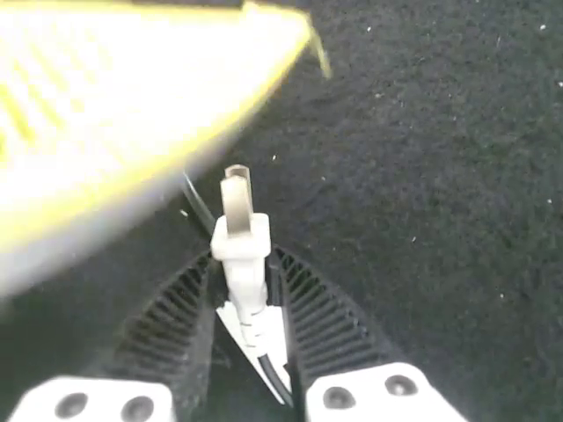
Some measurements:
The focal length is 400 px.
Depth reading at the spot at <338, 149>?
I'd estimate 15.3cm.
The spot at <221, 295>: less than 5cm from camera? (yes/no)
no
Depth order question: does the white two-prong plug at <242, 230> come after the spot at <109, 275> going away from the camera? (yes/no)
no
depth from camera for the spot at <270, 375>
It's roughly 14.1cm from the lens.
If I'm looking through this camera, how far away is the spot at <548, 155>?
Maybe 15.2cm.
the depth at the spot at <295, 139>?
About 15.4cm.
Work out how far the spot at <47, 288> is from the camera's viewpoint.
Estimated at 15.3cm.
